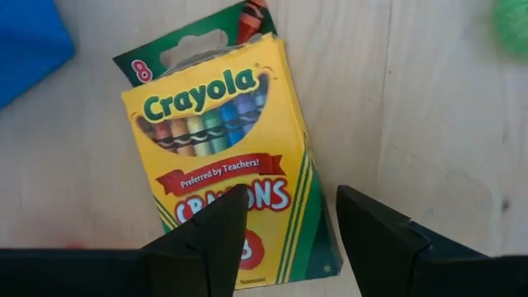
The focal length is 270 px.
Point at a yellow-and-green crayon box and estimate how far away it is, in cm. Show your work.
Position in the image: (223, 157)
Edges: (147, 177), (307, 134)
Size in pixels = √((307 − 147)² + (177 − 134)²) = 166 px
Physical size ≈ 7.1 cm
Distance = focal length × physical size / size in pixels = 270 × 7.1 / 166 = 11.5 cm
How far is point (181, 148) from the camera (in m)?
0.110
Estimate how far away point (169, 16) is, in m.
0.111
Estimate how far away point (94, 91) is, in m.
0.124
